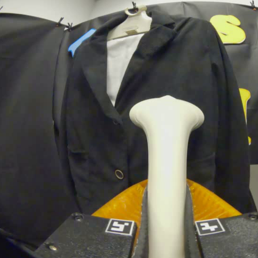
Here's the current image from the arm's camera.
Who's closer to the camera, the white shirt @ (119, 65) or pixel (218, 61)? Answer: Pixel (218, 61), by the look of it.
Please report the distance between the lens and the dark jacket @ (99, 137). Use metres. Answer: Roughly 0.317 metres from the viewpoint.
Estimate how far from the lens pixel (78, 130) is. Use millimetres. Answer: The depth is 348 millimetres.
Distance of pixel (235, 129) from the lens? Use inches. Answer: Depth: 9.3 inches.
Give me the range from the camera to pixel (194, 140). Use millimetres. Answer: Approximately 242 millimetres.
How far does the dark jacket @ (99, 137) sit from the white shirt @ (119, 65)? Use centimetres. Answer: About 18.1 centimetres, straight-line.
